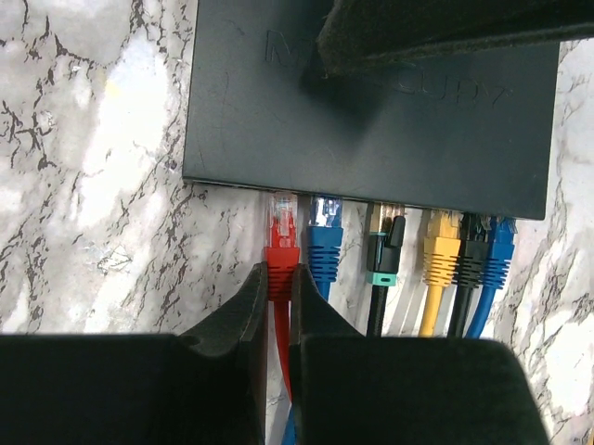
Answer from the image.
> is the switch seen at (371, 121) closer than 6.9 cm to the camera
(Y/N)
N
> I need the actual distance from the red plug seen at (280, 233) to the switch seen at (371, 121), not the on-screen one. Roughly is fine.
6 cm
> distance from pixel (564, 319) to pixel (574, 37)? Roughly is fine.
18 cm
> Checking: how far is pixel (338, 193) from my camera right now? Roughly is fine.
14 cm
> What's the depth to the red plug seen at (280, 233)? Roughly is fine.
14 cm
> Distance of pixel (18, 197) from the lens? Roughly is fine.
13 cm
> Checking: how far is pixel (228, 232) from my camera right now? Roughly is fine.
15 cm
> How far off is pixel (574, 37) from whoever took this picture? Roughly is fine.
8 cm
